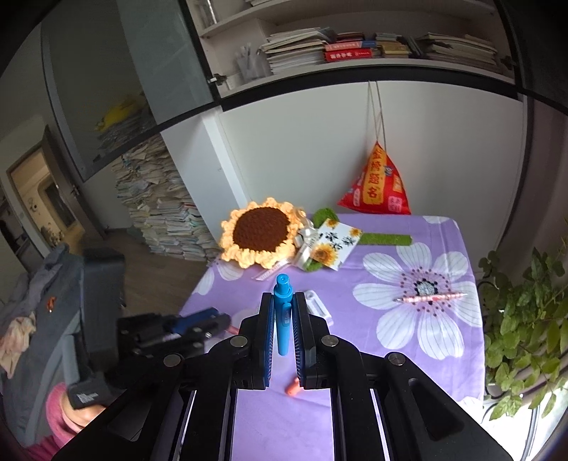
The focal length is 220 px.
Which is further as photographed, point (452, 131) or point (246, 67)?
point (246, 67)

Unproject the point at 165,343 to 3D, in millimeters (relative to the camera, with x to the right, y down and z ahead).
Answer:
(-97, 84, 149)

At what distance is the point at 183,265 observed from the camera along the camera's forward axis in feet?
4.73

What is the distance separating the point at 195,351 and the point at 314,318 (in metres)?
0.11

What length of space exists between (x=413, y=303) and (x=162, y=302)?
4.485 ft

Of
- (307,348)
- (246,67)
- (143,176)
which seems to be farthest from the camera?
(143,176)

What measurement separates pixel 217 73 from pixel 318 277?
2.418 ft

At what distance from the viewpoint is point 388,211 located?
51.4 cm

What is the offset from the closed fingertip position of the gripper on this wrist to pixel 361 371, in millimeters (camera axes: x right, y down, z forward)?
(25, 7, -69)

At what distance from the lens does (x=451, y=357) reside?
0.22m

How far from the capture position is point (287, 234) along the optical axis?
0.47 metres

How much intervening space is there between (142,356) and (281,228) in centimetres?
38.1

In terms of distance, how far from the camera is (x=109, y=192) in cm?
191.3

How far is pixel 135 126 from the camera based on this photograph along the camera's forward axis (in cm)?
99.9

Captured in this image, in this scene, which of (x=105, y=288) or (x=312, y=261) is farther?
(x=312, y=261)

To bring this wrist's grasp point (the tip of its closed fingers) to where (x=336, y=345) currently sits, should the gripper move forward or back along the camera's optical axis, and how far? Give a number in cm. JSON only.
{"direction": "back", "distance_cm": 5.3}

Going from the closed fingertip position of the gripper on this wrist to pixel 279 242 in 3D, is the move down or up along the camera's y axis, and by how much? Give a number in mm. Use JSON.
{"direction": "up", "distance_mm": 36}

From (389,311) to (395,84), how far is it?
56.4 centimetres

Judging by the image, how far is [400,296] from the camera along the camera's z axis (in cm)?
33.1

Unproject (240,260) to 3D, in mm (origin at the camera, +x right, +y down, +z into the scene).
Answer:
(-86, 37, 444)

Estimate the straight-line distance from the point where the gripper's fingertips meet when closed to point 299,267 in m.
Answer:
0.29

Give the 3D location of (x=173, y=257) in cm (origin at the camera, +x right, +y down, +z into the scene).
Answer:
(-84.1, 11.8, 153.9)

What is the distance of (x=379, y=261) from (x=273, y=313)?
0.35 metres

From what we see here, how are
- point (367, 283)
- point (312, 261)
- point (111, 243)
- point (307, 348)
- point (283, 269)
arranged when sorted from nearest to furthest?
point (307, 348) → point (367, 283) → point (312, 261) → point (283, 269) → point (111, 243)

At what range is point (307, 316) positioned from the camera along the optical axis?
0.10 m

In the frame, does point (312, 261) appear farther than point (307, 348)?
Yes

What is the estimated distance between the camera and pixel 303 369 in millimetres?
71
